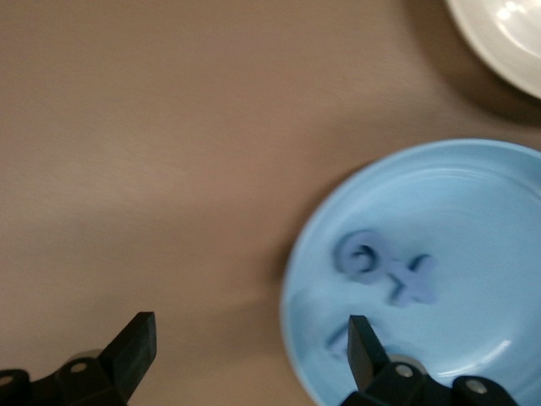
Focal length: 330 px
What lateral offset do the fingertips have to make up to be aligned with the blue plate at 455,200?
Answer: Right by 122 millimeters.
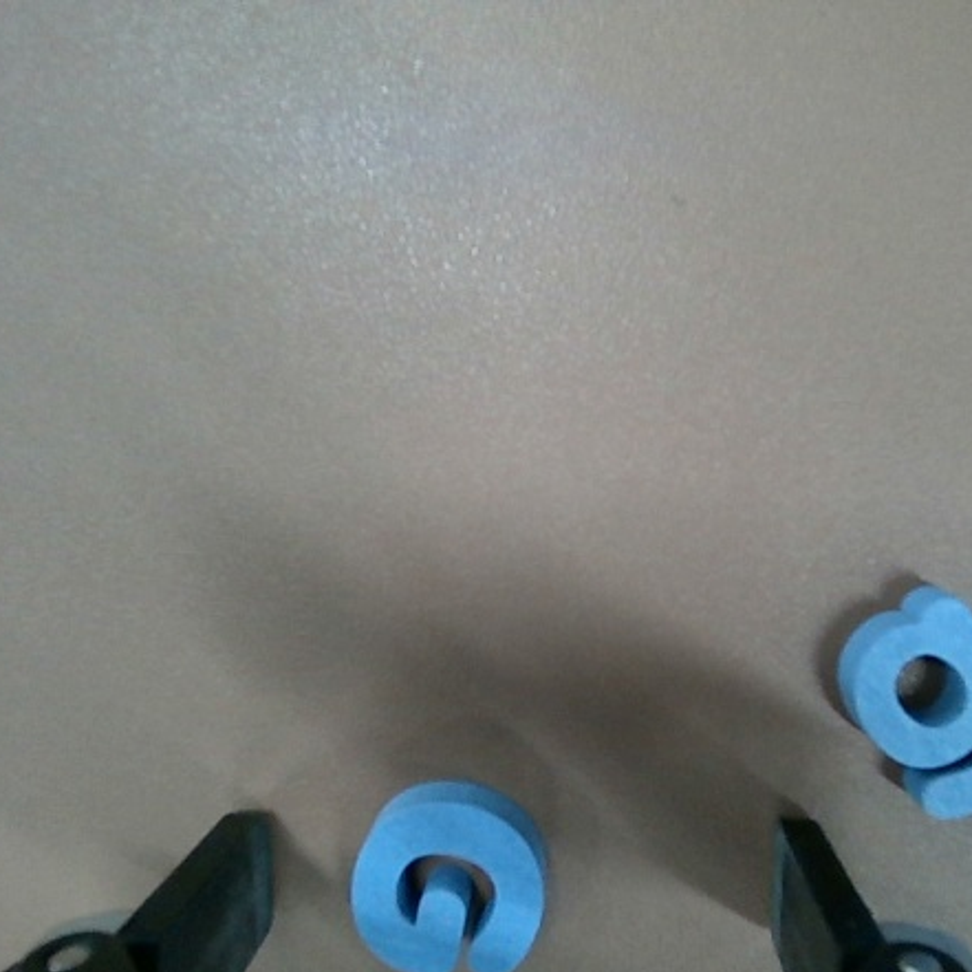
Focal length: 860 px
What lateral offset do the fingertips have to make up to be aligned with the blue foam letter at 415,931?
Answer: Left by 16 millimeters.
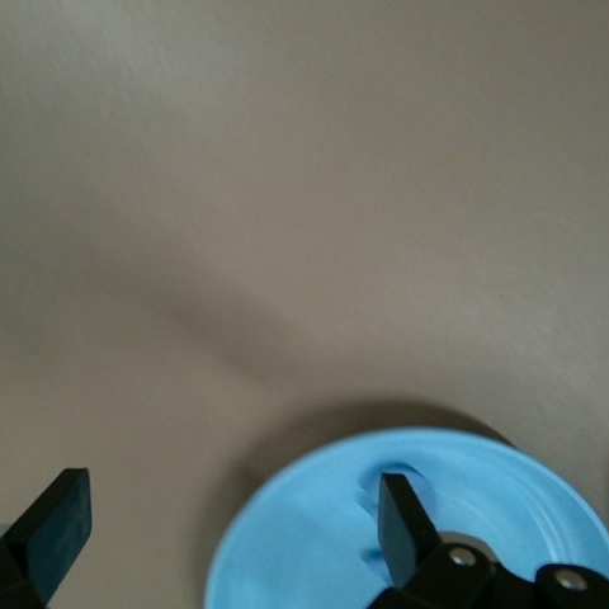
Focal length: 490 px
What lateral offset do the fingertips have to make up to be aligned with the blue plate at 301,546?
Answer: Right by 28 millimeters.
